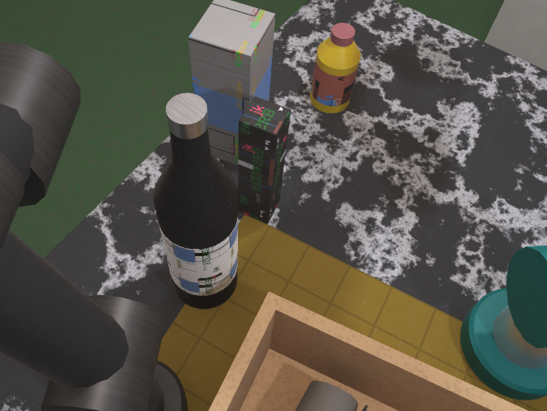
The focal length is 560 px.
When you look at this picture and think about how far things are from the camera, which would you say is nearer, the box at (231, 67) or the bottle at (335, 70)?
Answer: box
Say the depth of the spot at pixel (253, 307). (Unit: centimeters) Roughly is fine. Digits only.
Answer: 65
How far does the box at (231, 67) sit from the bottle at (335, 70)? (Unit: centimeters) Roughly is fine. Digits only.
Answer: 19
Let me check the distance from the spot at pixel (393, 340) to the spot at pixel (48, 237). (Unit: centimeters) Roughly is fine. Digits only.
Answer: 118
Distance of the spot at pixel (48, 237) from the lens? (Unit: centimeters) Roughly is fine. Digits only.
Answer: 155
Would you say the spot at pixel (362, 378) lies more than 100 centimetres from where the camera is? Yes or no?
Answer: No.
closest to cam between the spot at pixel (393, 340) and the spot at pixel (265, 318)?
Answer: spot at pixel (265, 318)
